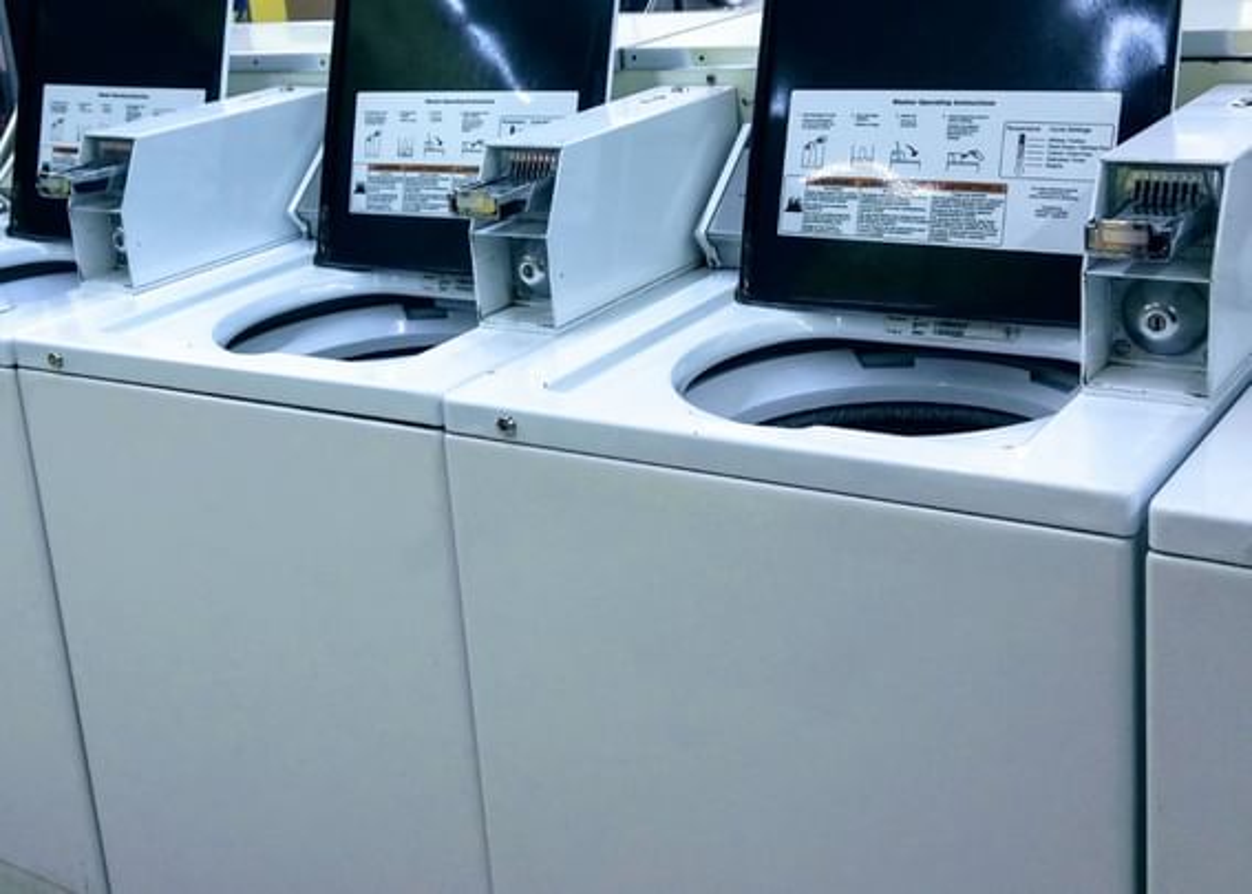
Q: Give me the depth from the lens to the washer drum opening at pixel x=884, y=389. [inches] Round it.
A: 85 inches.
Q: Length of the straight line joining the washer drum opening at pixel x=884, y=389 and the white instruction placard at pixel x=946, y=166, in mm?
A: 215 millimeters.
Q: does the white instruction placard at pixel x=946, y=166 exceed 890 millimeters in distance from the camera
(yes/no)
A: Yes.
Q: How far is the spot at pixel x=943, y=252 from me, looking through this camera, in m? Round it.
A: 2.08 meters.
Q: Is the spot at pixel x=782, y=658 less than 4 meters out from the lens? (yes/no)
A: Yes.
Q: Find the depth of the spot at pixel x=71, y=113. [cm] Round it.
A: 276 centimeters.
